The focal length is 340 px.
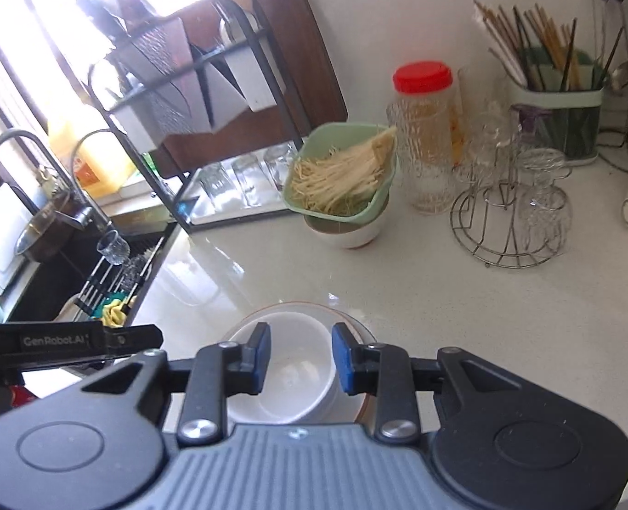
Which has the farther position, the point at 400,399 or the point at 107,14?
the point at 107,14

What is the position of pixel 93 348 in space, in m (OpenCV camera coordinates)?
(-0.113, 0.049, 0.144)

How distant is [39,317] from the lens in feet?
2.73

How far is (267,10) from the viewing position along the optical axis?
1.311 feet

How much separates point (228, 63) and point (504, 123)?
0.36 m

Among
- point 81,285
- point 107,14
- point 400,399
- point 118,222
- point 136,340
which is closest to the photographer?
point 400,399

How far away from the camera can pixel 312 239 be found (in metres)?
0.51

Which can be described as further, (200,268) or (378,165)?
(200,268)

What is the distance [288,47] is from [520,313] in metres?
0.47

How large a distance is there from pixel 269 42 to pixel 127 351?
405 mm

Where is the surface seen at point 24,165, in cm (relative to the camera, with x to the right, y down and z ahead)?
(-113.0, -34.6, 93.3)

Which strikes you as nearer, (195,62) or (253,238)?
(195,62)

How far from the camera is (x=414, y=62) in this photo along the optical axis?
0.47 m

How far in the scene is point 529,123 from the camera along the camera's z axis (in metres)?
0.36

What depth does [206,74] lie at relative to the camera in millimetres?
406

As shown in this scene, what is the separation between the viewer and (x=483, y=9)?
0.31 meters

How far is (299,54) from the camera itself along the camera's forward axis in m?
0.44

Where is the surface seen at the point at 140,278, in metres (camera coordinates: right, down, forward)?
(-0.350, 0.050, 0.624)

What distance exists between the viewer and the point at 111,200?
889mm

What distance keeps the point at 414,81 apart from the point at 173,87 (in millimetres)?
346

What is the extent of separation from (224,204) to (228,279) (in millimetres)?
185

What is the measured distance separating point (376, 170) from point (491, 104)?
22.2 centimetres

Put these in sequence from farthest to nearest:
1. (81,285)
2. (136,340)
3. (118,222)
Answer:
(81,285) → (118,222) → (136,340)
